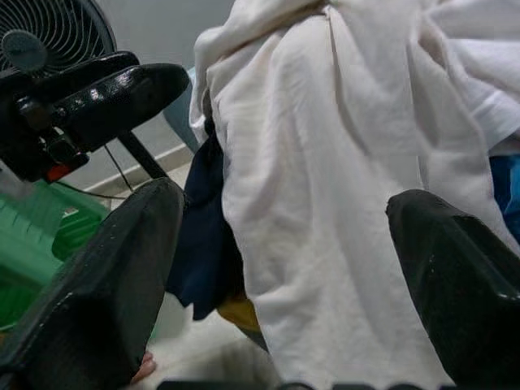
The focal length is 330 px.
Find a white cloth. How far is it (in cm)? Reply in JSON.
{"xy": [336, 103], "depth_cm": 15.7}
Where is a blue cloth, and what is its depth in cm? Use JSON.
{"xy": [504, 166], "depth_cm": 14.5}
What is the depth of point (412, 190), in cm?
10.3
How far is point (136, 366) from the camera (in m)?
0.069
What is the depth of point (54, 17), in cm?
51.5
